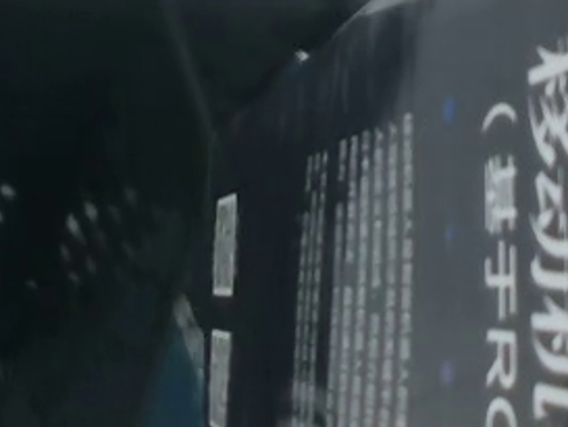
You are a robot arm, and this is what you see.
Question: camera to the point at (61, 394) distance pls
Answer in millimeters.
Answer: about 545 mm

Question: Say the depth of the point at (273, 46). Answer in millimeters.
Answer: about 500 mm

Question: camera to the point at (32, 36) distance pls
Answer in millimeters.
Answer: about 470 mm

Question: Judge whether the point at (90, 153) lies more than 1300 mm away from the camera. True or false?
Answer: false

